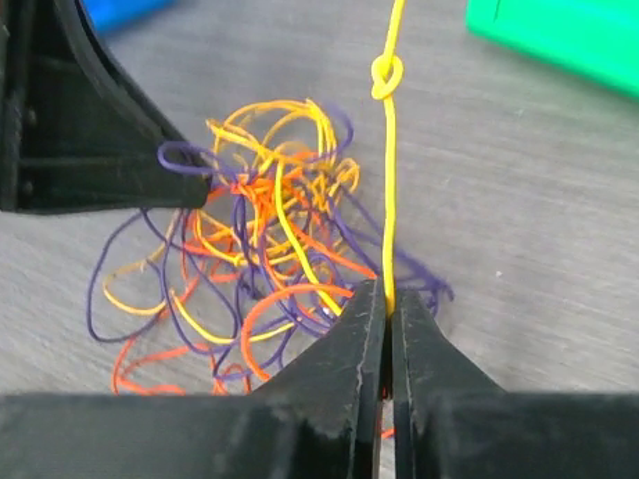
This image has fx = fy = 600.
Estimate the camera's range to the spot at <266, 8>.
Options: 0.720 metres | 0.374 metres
0.374 metres
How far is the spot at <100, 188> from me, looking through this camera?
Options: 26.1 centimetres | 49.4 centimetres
26.1 centimetres
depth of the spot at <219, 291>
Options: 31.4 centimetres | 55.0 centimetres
31.4 centimetres
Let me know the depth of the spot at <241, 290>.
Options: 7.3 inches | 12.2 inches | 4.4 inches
12.2 inches
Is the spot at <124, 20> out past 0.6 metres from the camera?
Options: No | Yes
No
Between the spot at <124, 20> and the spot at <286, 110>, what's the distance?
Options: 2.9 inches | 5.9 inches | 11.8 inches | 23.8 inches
5.9 inches
